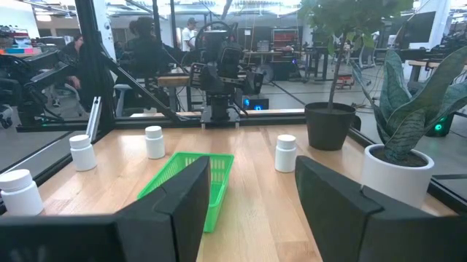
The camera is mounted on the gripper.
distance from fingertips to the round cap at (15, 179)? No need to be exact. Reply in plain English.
The distance separating the round cap at (15, 179) from the fingertips is 409 millimetres.
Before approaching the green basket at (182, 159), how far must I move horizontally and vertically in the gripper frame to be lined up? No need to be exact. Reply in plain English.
To line the gripper up with the green basket at (182, 159) in its own frame, it should move 103 millimetres to the left and 143 millimetres down.
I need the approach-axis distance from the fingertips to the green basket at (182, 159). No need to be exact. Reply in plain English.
Along where the gripper points, the separation between its tips and the green basket at (182, 159) is 287 millimetres.
